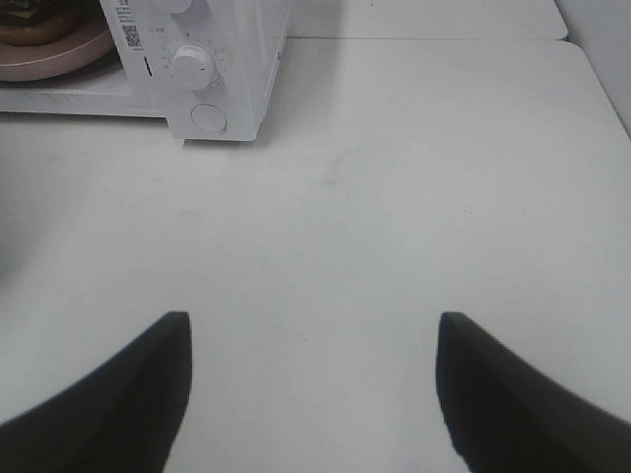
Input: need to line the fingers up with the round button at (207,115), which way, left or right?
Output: Left
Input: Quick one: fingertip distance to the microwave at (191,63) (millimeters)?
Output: Approx. 382mm
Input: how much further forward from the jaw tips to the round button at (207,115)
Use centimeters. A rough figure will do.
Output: Approx. 41cm
